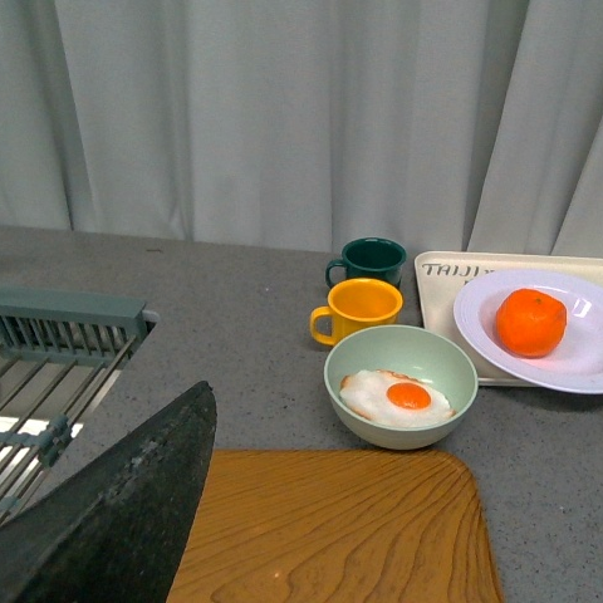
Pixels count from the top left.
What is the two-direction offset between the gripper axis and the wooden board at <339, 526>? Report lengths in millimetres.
Left by 35 mm; down by 249 mm
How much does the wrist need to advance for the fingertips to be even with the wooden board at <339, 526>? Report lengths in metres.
Approx. 0.154 m
